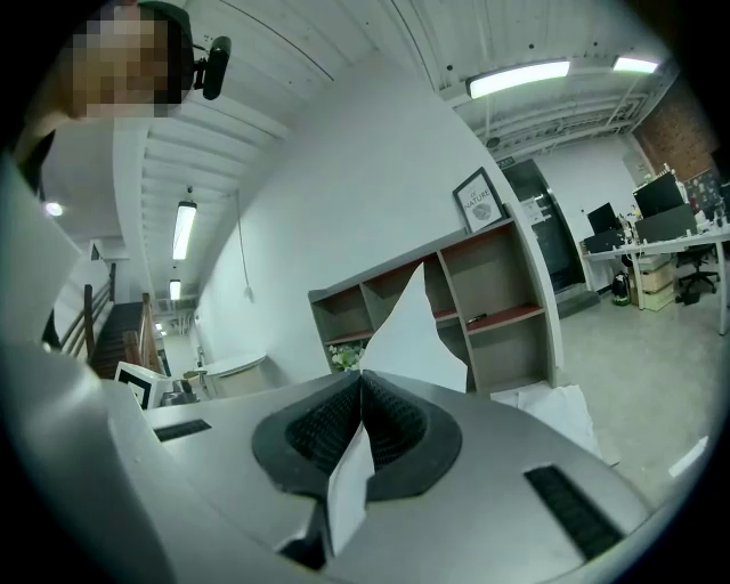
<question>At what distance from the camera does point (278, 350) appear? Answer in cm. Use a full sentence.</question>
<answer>Seen from the camera, point (278, 350) lies at a depth of 125.5 centimeters.</answer>
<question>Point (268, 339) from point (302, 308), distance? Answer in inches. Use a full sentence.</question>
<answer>The straight-line distance between point (268, 339) and point (302, 308) is 23.5 inches.</answer>
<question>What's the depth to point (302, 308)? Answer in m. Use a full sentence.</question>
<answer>Point (302, 308) appears at a camera distance of 1.049 meters.</answer>
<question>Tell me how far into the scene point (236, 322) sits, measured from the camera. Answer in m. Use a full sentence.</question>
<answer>The camera is separated from point (236, 322) by 1.708 meters.</answer>
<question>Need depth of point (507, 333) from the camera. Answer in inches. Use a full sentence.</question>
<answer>From the viewpoint of this photo, point (507, 333) is 20.2 inches away.</answer>
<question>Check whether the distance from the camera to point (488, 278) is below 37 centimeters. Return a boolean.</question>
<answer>false</answer>
